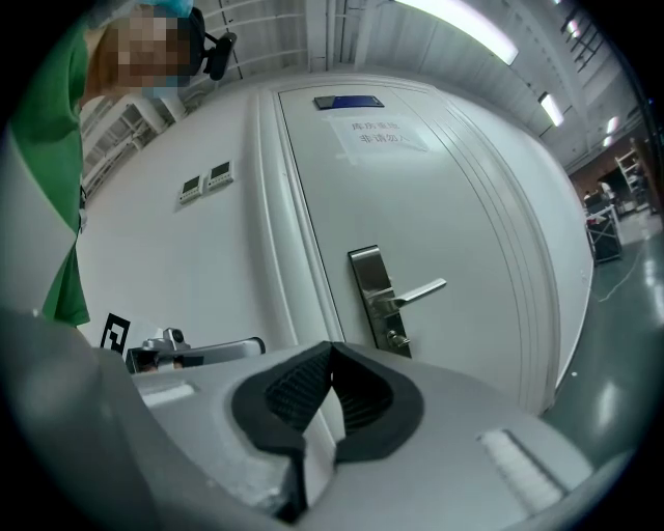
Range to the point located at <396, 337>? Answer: 31.4 cm.
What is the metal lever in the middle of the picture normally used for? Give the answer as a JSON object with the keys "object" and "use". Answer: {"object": "door handle", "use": "opening and closing a door"}
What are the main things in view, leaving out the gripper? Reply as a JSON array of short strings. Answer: ["door", "door handle", "paper notice", "sign plate", "two wall-mounted panels", "wall", "person", "ceiling lights", "floor", "black and white square marker"]
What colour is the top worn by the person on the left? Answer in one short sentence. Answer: The person's top is green.
